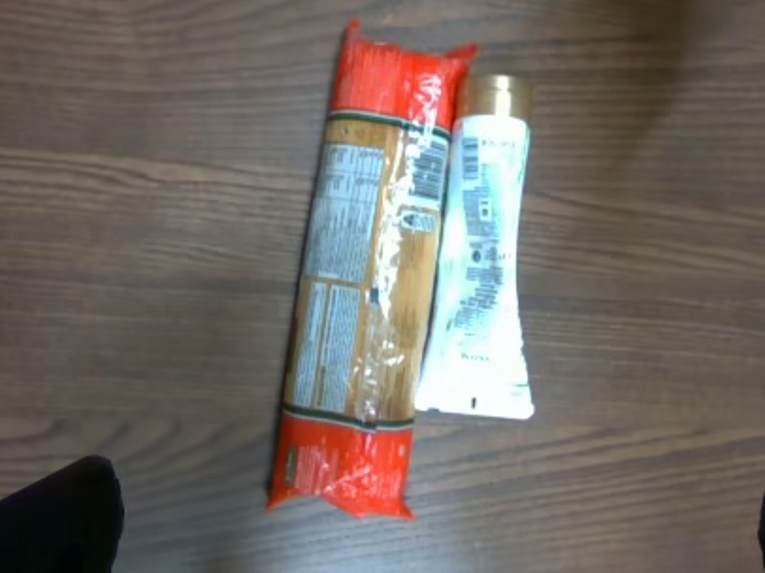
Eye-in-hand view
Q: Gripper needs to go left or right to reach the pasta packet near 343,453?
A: left
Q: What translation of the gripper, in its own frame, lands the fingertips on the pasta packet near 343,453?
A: 5.1 cm to the left; 17.9 cm down; 20.7 cm forward
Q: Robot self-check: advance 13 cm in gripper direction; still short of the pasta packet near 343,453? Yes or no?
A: yes
